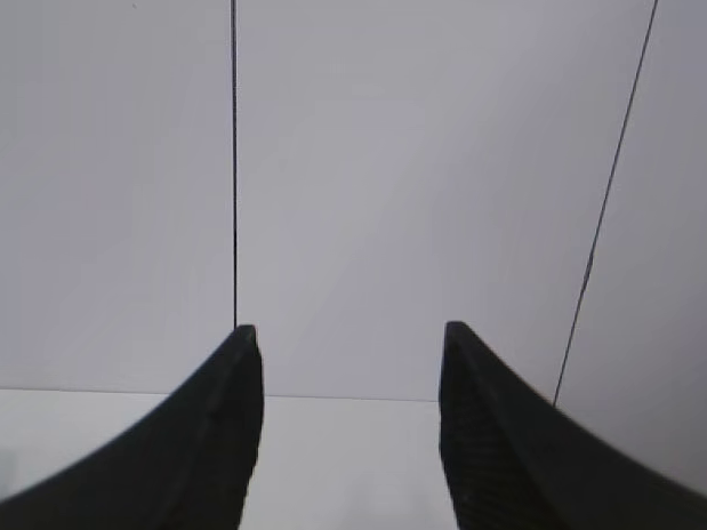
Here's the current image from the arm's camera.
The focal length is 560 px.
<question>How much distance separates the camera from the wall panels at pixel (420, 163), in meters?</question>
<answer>0.574 m.</answer>
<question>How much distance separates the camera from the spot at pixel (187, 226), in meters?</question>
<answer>0.597 m.</answer>
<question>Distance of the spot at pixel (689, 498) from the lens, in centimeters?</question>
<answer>6.4 cm.</answer>
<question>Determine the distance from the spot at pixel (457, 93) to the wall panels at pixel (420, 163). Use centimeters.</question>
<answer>7.8 cm.</answer>
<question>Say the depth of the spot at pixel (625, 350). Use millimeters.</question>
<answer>676 mm.</answer>
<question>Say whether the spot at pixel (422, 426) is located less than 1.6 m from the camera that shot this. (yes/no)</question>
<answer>Yes.</answer>
